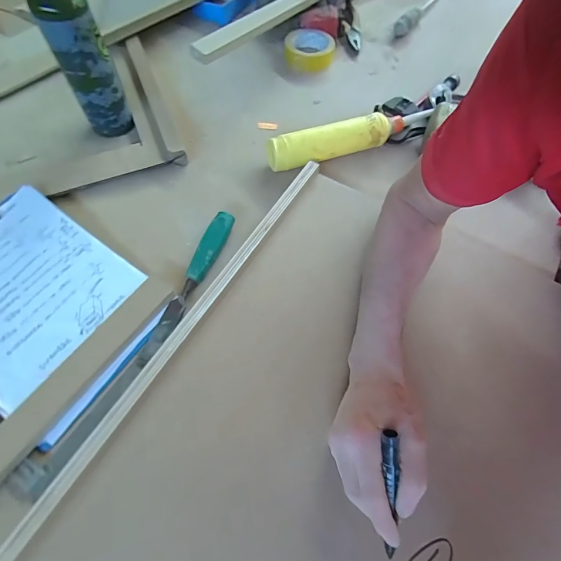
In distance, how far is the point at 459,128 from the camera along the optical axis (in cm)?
28.9

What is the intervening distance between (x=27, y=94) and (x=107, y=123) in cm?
20.4

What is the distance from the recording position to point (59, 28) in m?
0.430

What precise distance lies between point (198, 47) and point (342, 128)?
0.862 feet

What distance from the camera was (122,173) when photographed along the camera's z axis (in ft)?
1.699

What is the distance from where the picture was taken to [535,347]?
0.438 m

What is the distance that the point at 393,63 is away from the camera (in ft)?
2.334

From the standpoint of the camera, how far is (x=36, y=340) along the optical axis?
39.7 cm

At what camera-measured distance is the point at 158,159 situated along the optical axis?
532 mm

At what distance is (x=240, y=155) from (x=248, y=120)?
0.302 feet

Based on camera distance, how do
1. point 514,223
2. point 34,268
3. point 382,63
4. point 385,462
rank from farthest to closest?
1. point 382,63
2. point 514,223
3. point 34,268
4. point 385,462

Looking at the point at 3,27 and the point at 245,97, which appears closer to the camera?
the point at 245,97

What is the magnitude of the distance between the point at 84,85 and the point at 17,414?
45.7 cm

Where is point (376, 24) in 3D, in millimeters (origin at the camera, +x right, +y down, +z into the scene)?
(219, -584, 753)

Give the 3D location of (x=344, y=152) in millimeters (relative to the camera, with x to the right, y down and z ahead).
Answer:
(107, -215, 556)

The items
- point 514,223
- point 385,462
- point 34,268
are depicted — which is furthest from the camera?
point 514,223

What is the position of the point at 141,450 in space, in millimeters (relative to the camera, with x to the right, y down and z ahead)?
(-147, 180, 349)

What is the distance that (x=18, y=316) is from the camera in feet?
1.346

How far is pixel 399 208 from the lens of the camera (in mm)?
404

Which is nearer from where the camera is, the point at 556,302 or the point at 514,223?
the point at 556,302

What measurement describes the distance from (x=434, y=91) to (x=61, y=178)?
66.5 centimetres

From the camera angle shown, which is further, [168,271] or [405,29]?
[405,29]

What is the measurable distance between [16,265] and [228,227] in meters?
0.286
